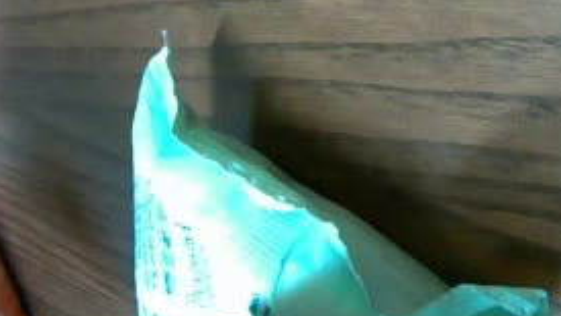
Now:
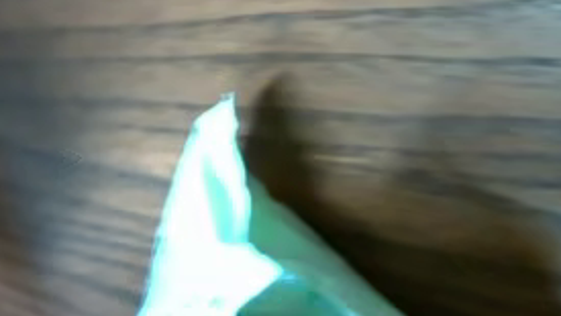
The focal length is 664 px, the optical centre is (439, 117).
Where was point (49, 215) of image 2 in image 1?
[113, 204]
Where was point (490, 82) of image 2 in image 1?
[445, 112]
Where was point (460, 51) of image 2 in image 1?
[419, 83]
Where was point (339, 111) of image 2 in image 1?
[326, 130]
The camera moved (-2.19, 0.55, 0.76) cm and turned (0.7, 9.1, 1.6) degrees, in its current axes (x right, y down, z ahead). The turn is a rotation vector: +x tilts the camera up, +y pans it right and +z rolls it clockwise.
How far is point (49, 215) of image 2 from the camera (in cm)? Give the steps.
In image 1: (113, 204)
Lens distortion: small
Without the rotation = (113, 204) rotated by (-0.7, -9.1, -1.6) degrees = (-28, 233)
Parallax in x = -28 − 49 = -77 px
Pixels from centre = -28 − 439 = -467 px
Depth = (focal length × move right − pixels from centre × move ahead) / parallax = (664 × (-2.19) − (-467) × 0.76) / (-77) = (-1454.16 − (-354.92)) / (-77) = -1099.24 / (-77) = 14.3 cm
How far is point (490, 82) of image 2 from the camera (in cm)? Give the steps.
In image 1: (445, 112)
Lens distortion: small
Without the rotation = (445, 112) rotated by (-0.7, -9.1, -1.6) degrees = (339, 121)
Parallax in x = 339 − 490 = -151 px
Pixels from centre = 339 − 439 = -100 px
Depth = (focal length × move right − pixels from centre × move ahead) / parallax = (664 × (-2.19) − (-100) × 0.76) / (-151) = (-1454.16 − (-76)) / (-151) = -1378.16 / (-151) = 9.1 cm
